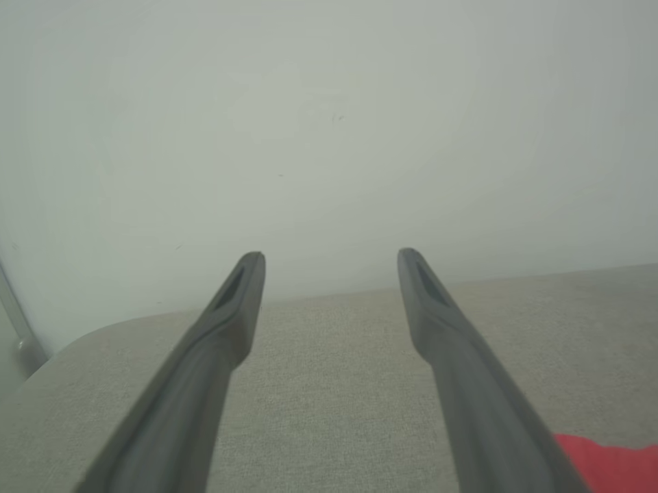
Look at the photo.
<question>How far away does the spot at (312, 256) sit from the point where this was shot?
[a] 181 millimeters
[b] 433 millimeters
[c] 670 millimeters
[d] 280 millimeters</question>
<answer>[c]</answer>
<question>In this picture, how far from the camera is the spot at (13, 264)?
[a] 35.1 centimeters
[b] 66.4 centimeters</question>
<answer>[b]</answer>
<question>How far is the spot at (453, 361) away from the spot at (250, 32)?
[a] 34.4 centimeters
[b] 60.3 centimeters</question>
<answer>[b]</answer>
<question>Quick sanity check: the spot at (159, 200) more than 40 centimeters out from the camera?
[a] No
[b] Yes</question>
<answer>[b]</answer>
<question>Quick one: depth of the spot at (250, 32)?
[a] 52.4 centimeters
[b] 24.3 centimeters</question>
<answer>[a]</answer>
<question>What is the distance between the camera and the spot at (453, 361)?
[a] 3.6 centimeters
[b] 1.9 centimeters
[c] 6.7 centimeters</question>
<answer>[c]</answer>
